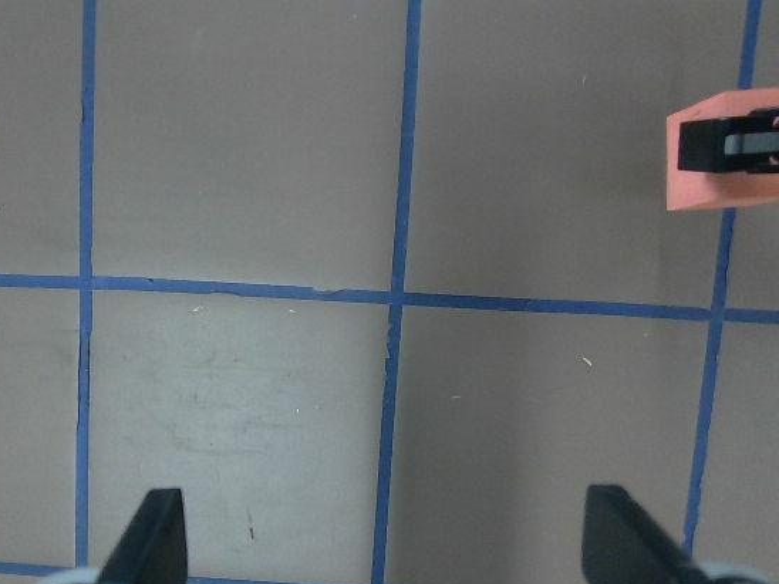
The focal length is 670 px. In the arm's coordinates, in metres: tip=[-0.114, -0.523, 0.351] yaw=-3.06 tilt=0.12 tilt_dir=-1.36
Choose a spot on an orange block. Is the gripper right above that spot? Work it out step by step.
Orange block: at (691, 191)
Where the gripper would land: (369, 350)
Error right in the picture ≈ 0.194 m
Error up in the picture ≈ 0.104 m
Picture right, in the arm's axes = (cos(yaw), sin(yaw)) = (cos(-3.06), sin(-3.06)) = (-0.997, -0.082)
Picture up, in the arm's axes = (-sin(yaw), cos(yaw)) = (0.082, -0.997)
Move = error right * picture right + error up * picture up = 0.194 * (-0.997, -0.082) + 0.104 * (0.082, -0.997) = (-0.185, -0.120) m
New position = tip + move = (-0.114, -0.523) + (-0.185, -0.120) = (-0.299, -0.643) m
Distance to move = sqrt((-0.185)^2 + (-0.120)^2) = 0.221 m
Lined up (within 0.02 m)? 0.221 >= 0.02, so no
